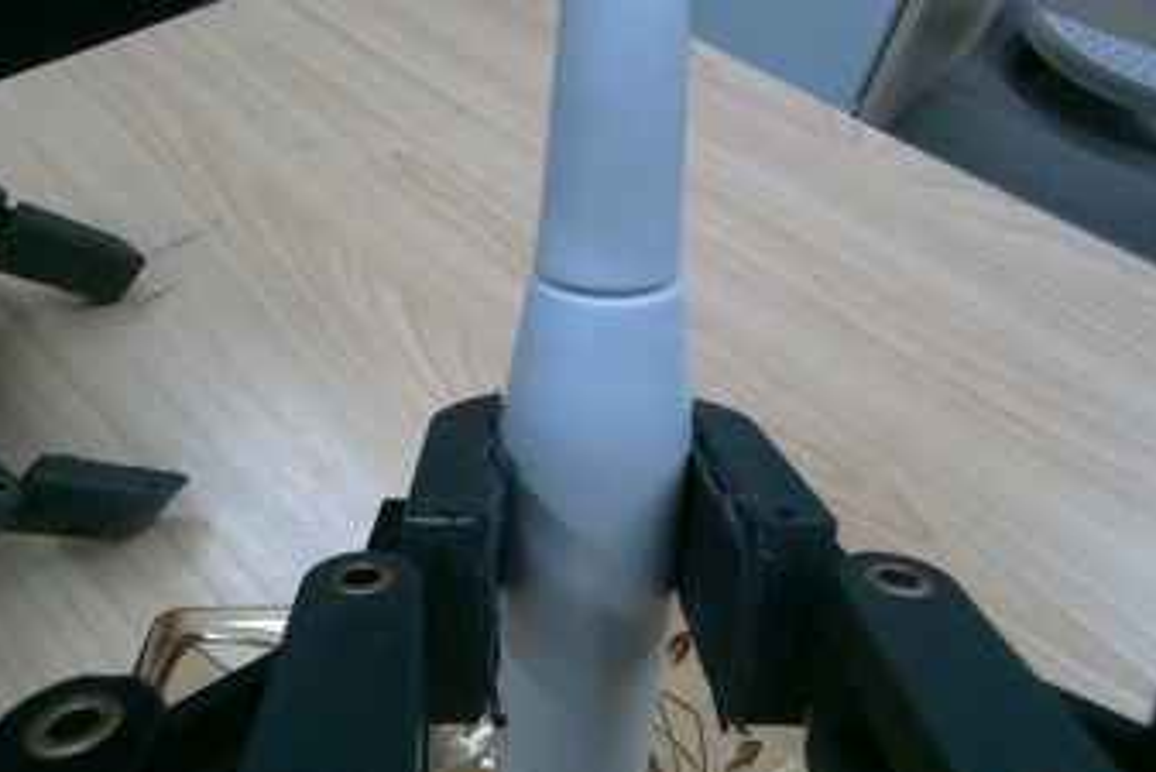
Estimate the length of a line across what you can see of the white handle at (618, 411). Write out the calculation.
True span ≈ 2.2 cm
Opposite edges: (502, 410), (690, 413)
Span in the image = √((690 − 502)² + (413 − 410)²) = 188 px
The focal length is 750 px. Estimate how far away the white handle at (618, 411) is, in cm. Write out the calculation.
Distance from the camera = focal length × true span / span in the image = 750 × 2.2 / 188 = 8.8 cm
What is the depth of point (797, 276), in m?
0.291
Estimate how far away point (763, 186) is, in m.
0.324
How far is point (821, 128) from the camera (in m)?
0.352
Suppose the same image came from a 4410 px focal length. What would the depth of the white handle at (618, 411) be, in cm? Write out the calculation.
Distance from the camera = focal length × true span / span in the image = 4410 × 2.2 / 188 = 51.6 cm
